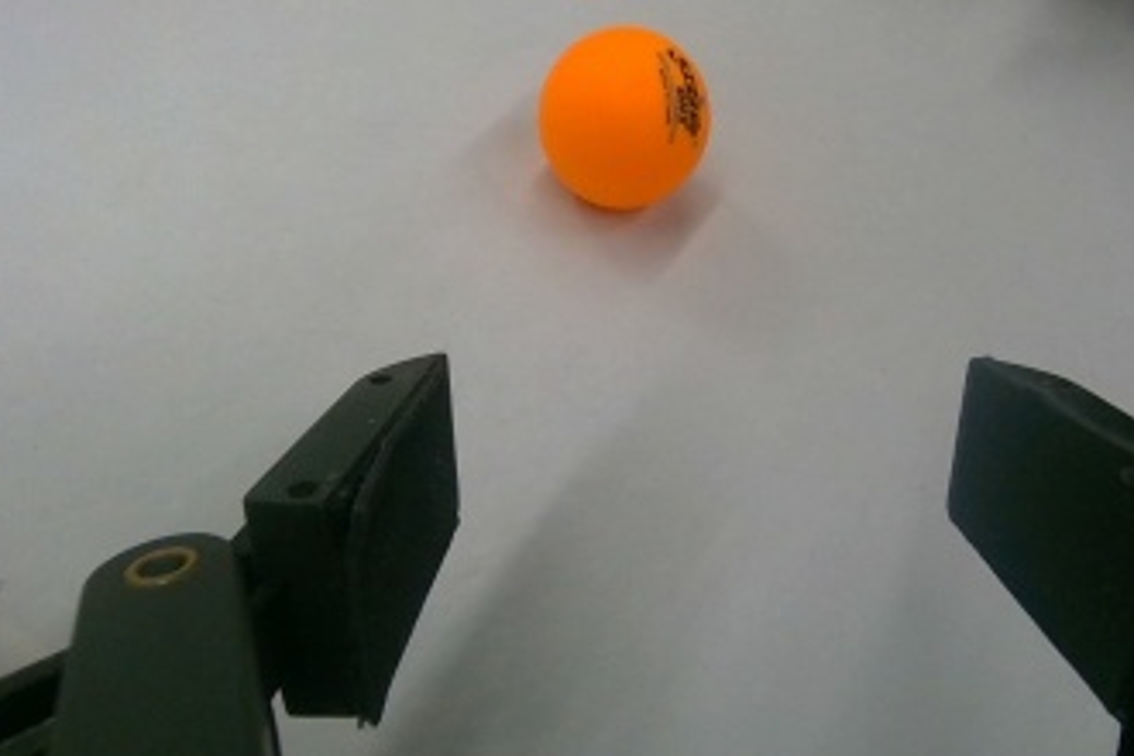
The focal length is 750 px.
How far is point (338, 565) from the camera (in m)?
0.066
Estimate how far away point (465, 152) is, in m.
0.189
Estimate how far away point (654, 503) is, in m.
0.151
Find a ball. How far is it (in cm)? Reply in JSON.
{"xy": [623, 118], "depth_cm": 15.9}
